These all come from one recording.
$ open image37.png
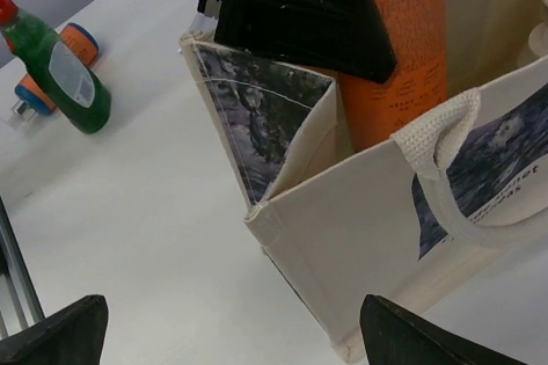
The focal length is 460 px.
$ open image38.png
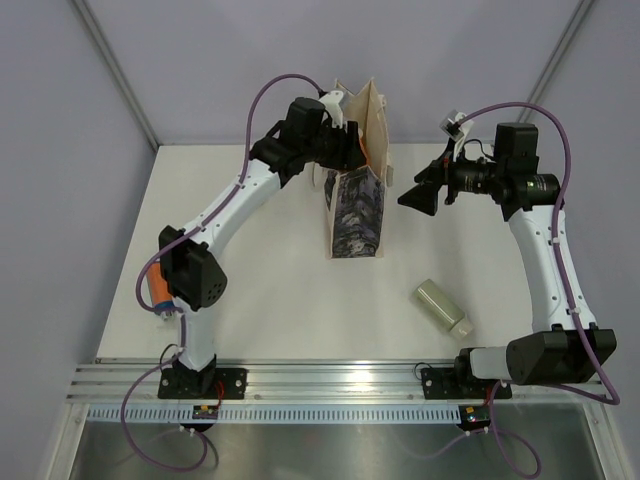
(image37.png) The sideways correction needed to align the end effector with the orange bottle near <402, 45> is 8.1 centimetres right.
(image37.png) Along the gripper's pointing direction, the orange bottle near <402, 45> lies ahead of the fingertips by 13.1 centimetres.
